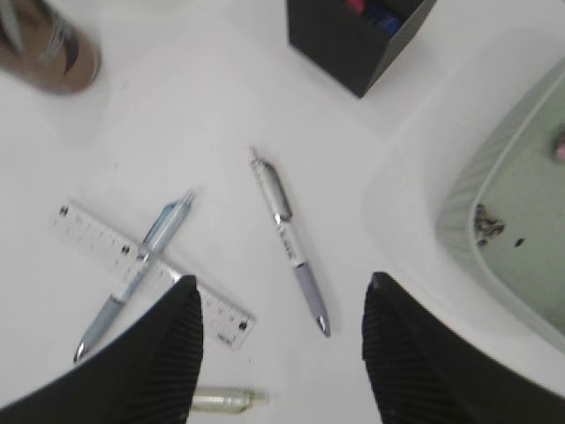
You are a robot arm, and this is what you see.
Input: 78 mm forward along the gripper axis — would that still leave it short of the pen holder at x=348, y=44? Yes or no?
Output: Yes.
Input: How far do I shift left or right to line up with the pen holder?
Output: Right 45 mm.
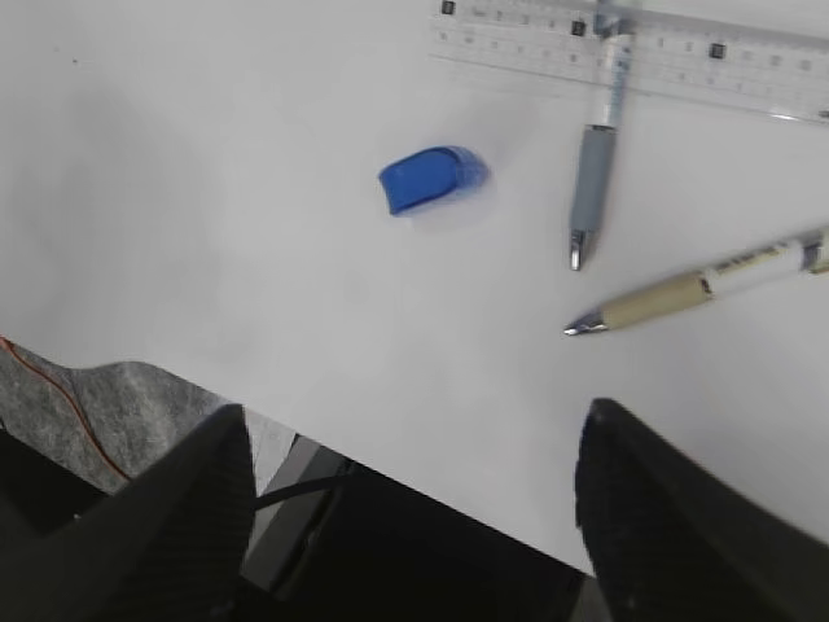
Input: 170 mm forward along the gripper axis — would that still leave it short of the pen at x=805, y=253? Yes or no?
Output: No.
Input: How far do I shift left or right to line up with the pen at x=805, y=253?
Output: Right 141 mm.
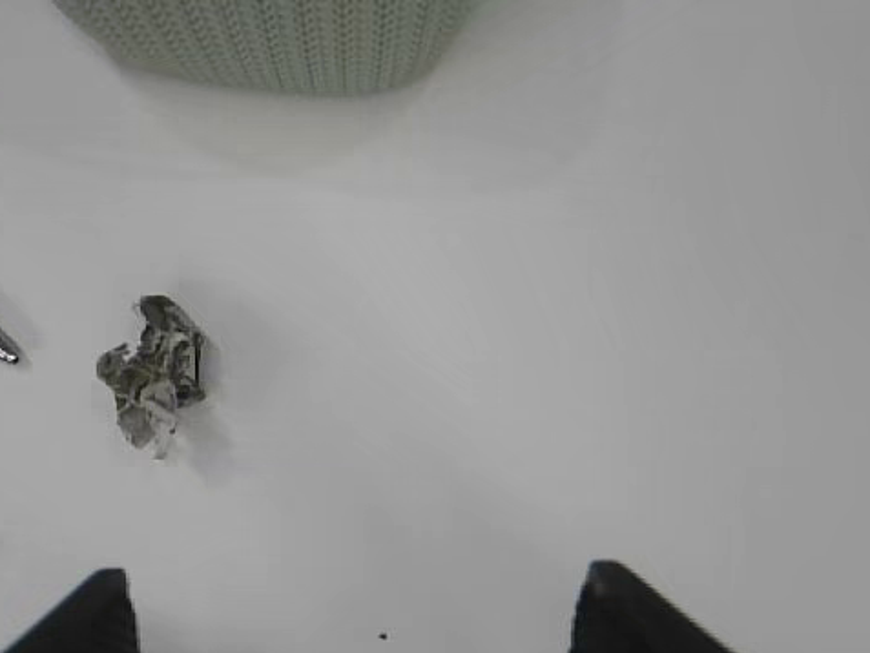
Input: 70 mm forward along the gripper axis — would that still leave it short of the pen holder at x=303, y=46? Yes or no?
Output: Yes.
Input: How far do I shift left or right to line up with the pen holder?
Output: Left 9 mm.
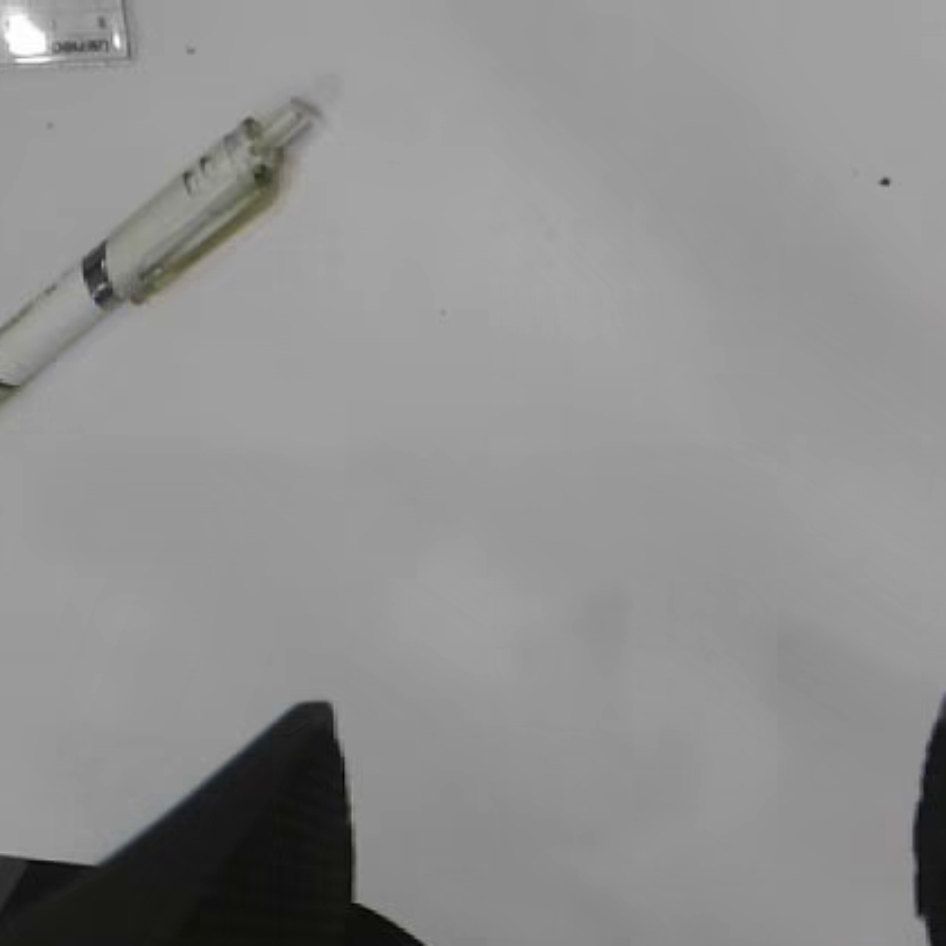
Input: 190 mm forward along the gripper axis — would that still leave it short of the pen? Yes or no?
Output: No.
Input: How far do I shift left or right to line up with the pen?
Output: Left 82 mm.
